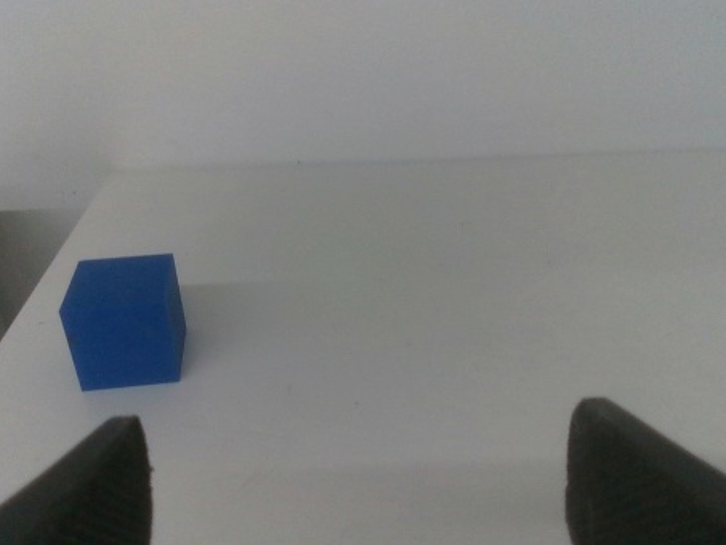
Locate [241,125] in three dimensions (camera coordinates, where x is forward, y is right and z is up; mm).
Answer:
(615, -103, 125)

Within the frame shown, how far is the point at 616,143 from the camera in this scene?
0.625m

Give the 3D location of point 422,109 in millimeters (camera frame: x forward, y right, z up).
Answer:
(609, 50, 136)

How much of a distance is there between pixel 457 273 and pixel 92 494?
0.393m

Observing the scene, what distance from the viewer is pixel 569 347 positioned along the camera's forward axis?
1.313 ft

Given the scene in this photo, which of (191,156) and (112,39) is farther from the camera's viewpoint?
(191,156)

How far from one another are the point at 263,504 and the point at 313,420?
5.5cm

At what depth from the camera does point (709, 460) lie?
0.325 m

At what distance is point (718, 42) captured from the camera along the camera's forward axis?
584mm

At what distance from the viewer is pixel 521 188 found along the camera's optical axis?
582mm

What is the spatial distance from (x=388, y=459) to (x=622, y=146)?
41.0 cm

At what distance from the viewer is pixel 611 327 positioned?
1.356 feet

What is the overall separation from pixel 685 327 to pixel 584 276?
0.235ft

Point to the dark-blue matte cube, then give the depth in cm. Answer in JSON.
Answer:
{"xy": [124, 321], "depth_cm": 36.2}

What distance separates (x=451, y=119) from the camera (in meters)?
0.614

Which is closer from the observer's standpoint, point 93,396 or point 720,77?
point 93,396

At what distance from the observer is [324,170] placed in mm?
627

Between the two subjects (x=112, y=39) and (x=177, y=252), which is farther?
(x=112, y=39)
